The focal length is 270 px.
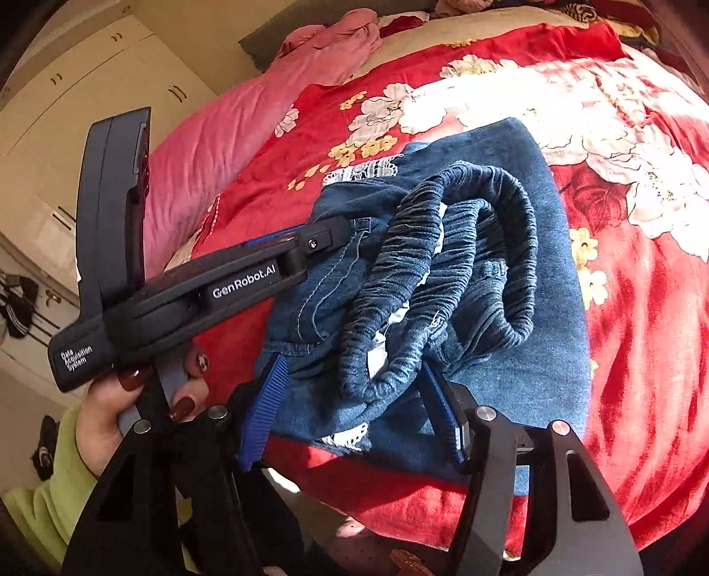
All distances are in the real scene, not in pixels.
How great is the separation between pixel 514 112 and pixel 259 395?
1.013 feet

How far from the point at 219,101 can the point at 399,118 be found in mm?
528

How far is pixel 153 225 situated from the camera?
44.8cm

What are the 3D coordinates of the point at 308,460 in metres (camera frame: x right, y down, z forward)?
(-0.030, 0.118, 0.162)

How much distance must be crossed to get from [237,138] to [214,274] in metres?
0.580

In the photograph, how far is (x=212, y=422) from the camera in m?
0.070

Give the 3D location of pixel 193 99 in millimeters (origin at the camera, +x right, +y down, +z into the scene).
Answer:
(-1556, -1903, 1840)

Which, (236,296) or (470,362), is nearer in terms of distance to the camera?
(236,296)

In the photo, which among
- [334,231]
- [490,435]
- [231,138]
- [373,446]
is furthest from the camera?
[231,138]

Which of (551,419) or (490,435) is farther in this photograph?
(551,419)

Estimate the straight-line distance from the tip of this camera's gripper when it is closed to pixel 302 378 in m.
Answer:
0.027

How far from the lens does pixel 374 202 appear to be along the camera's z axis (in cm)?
15.4

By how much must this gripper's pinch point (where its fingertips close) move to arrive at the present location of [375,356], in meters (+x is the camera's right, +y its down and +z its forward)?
(0.009, -0.010, -0.019)

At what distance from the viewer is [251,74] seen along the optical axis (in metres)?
1.837

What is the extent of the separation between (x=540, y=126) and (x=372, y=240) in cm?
19.9

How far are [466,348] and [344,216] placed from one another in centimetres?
10.5

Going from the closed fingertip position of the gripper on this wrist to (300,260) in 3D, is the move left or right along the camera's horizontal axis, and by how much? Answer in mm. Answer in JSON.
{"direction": "left", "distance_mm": 21}

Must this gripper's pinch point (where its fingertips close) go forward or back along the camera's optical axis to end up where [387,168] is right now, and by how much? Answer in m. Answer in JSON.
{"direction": "forward", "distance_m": 0.056}

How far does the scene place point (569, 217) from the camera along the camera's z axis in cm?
12.0

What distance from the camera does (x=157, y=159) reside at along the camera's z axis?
43.6cm

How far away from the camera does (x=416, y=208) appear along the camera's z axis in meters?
0.112

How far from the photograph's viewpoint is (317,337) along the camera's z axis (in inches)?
5.06

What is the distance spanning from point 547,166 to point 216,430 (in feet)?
0.693

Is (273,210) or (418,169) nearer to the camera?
(418,169)

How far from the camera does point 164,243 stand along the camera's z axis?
1.584 ft

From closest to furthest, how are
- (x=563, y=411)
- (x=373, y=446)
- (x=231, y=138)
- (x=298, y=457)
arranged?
(x=563, y=411) → (x=373, y=446) → (x=298, y=457) → (x=231, y=138)

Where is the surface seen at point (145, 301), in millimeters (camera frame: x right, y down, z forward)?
(-64, 3, 67)
